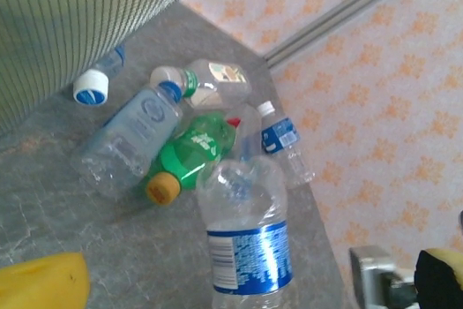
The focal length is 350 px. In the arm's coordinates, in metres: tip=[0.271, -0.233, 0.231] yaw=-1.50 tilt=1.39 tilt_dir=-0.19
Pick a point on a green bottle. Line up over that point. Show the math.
Green bottle: pixel (198, 146)
Going straight down, the gripper lands: below the picture
Error right in the picture ≈ 0.107 m
Error up in the picture ≈ 0.225 m
Picture right, in the arm's axes = (cos(yaw), sin(yaw)) = (cos(-1.50), sin(-1.50)) = (0.071, -0.997)
Picture up, in the arm's axes = (-sin(yaw), cos(yaw)) = (0.997, 0.071)
Move = error right · picture right + error up · picture up = 0.107 · (0.071, -0.997) + 0.225 · (0.997, 0.071) = (0.232, -0.091) m
Target = tip + move = (0.271, -0.233) + (0.232, -0.091) = (0.503, -0.324) m
Length of the move = √(0.232² + (-0.091)²) = 0.249 m
Lined up to begin with (within 0.02 m)? 0.249 ≥ 0.02, so no
